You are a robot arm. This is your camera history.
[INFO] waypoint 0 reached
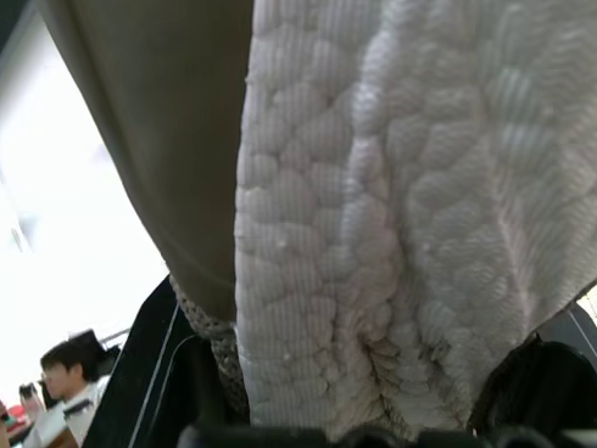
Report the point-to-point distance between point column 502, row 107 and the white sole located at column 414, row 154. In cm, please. about 1.4 cm
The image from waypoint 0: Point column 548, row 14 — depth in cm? about 6.0 cm
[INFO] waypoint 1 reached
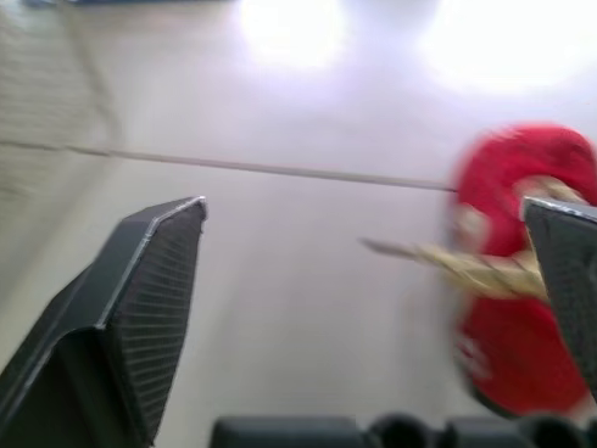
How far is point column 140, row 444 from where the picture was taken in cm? about 7.2 cm
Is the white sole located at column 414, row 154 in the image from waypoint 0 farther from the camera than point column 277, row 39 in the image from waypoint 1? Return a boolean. false
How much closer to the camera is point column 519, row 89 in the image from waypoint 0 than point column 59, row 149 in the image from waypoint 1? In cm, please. 25.5 cm
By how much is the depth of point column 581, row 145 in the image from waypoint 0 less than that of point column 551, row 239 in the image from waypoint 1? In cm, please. 2.2 cm
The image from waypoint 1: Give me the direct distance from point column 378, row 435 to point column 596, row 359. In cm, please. about 4.2 cm
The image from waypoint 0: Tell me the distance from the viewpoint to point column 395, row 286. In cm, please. about 6.3 cm
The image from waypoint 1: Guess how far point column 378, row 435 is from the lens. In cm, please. about 5.6 cm
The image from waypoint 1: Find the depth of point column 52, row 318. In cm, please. about 6.3 cm
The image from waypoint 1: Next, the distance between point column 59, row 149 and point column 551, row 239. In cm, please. about 31.3 cm
